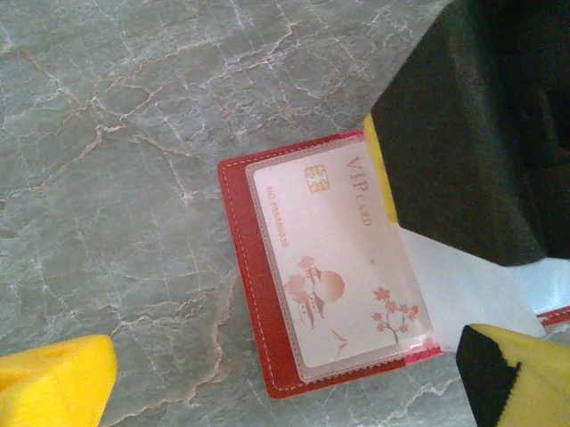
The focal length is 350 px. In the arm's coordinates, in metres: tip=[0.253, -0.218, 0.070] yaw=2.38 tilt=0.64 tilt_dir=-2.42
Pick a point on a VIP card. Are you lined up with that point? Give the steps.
VIP card: pixel (343, 267)
Going straight down, the gripper lands at: (279, 321)
Offset right in the picture ≈ 0.027 m
Offset up in the picture ≈ 0.021 m
Picture right, in the arm's axes = (cos(yaw), sin(yaw)) = (cos(2.38), sin(2.38)) = (-0.724, 0.690)
Picture up, in the arm's axes = (-sin(yaw), cos(yaw)) = (-0.690, -0.724)
Move = offset right × picture right + offset up × picture up = 0.027 × (-0.724, 0.690) + 0.021 × (-0.690, -0.724) = (-0.034, 0.003) m
Goal = tip + move = (0.253, -0.218) + (-0.034, 0.003) = (0.219, -0.215) m
Distance to move = √((-0.034)² + 0.003²) = 0.034 m
Lined up (within 0.02 m)? 0.034 ≥ 0.02, so no
